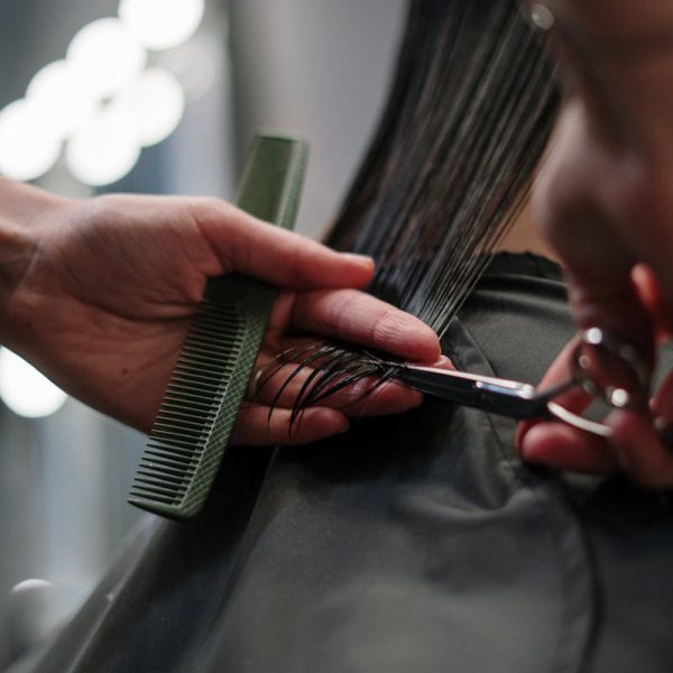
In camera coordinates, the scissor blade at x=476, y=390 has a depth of 23.6 in.
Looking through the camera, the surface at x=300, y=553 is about 24.1 in away.
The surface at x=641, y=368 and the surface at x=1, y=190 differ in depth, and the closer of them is the surface at x=641, y=368.
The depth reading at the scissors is 22.7 in.
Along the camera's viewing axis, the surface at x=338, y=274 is 29.3 in out.
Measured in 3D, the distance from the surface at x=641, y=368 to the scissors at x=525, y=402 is 2.1 in.
